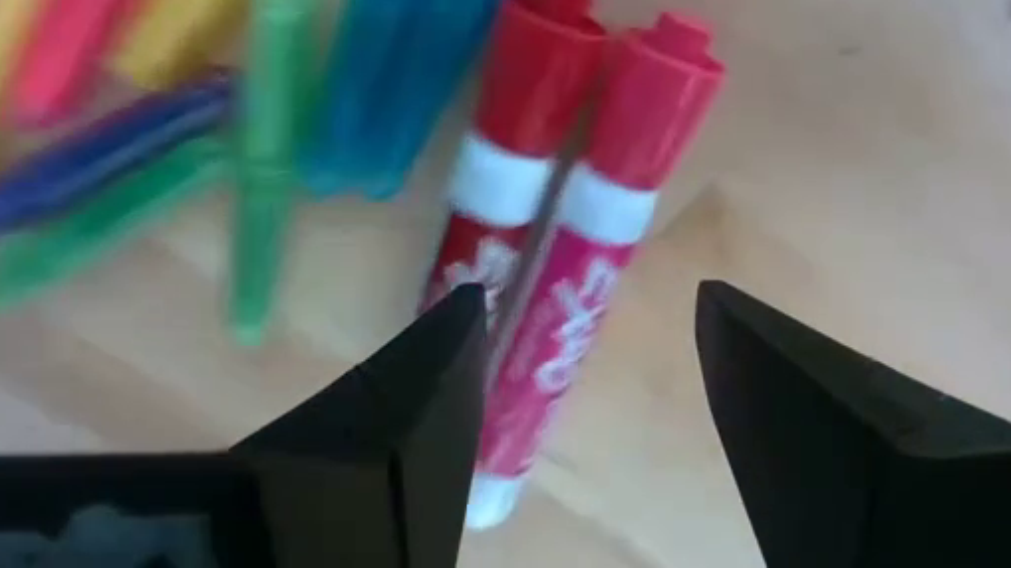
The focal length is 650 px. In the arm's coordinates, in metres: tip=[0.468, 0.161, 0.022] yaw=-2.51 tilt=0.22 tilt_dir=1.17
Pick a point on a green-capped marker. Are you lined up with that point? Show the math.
Green-capped marker: pixel (283, 12)
Going straight down, the gripper lands at: (610, 284)
Error right in the image ≈ -0.059 m
Error up in the image ≈ 0.044 m
Image right, in the arm's axes = (cos(yaw), sin(yaw)) = (cos(-2.51), sin(-2.51)) = (-0.807, -0.590)
Image up, in the arm's axes = (-sin(yaw), cos(yaw)) = (0.590, -0.807)
Move = error right · image right + error up · image up = -0.059 · (-0.807, -0.590) + 0.044 · (0.590, -0.807) = (0.074, -0.001) m
Goal = tip + move = (0.468, 0.161) + (0.074, -0.001) = (0.542, 0.160) m
Distance to move = √(0.074² + (-0.001)²) = 0.074 m
Lined up (within 0.02 m)? 0.074 ≥ 0.02, so no
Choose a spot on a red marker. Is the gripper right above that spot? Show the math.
Red marker: pixel (549, 38)
Going straight down, the gripper lands at: (610, 284)
Error right in the image ≈ -0.012 m
Error up in the image ≈ 0.043 m
Image right, in the arm's axes = (cos(yaw), sin(yaw)) = (cos(-2.51), sin(-2.51)) = (-0.807, -0.590)
Image up, in the arm's axes = (-sin(yaw), cos(yaw)) = (0.590, -0.807)
Move = error right · image right + error up · image up = -0.012 · (-0.807, -0.590) + 0.043 · (0.590, -0.807) = (0.035, -0.028) m
Goal = tip + move = (0.468, 0.161) + (0.035, -0.028) = (0.503, 0.133) m
Distance to move = √(0.035² + (-0.028)²) = 0.045 m
Lined up (within 0.02 m)? 0.045 ≥ 0.02, so no
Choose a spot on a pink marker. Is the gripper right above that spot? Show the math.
Pink marker: pixel (668, 72)
Going straight down, the gripper lands at: (610, 284)
Error right in the image ≈ 0.007 m
Error up in the image ≈ 0.038 m
Image right, in the arm's axes = (cos(yaw), sin(yaw)) = (cos(-2.51), sin(-2.51)) = (-0.807, -0.590)
Image up, in the arm's axes = (-sin(yaw), cos(yaw)) = (0.590, -0.807)
Move = error right · image right + error up · image up = 0.007 · (-0.807, -0.590) + 0.038 · (0.590, -0.807) = (0.017, -0.035) m
Goal = tip + move = (0.468, 0.161) + (0.017, -0.035) = (0.485, 0.126) m
Distance to move = √(0.017² + (-0.035)²) = 0.039 m
Lined up (within 0.02 m)? 0.039 ≥ 0.02, so no
